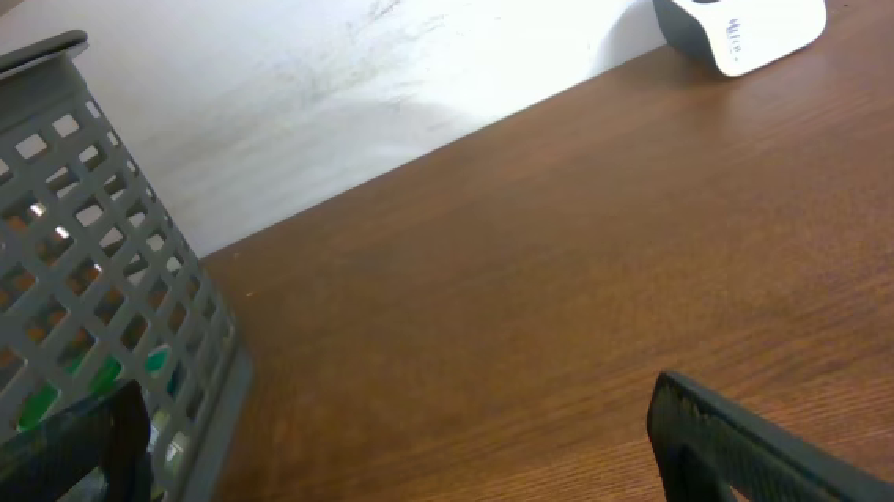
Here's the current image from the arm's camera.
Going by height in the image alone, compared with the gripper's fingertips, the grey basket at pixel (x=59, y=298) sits higher.
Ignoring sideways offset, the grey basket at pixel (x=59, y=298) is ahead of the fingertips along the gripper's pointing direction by 158 millimeters.
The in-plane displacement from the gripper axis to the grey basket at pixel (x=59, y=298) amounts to 186 millimeters to the left and 86 millimeters down.
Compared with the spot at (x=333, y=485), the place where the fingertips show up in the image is higher.
